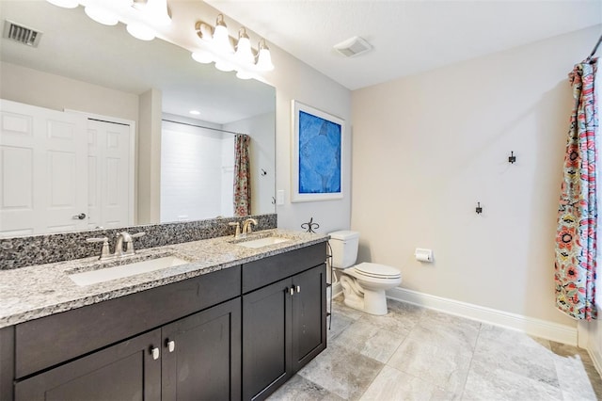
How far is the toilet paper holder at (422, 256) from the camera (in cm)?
266.6
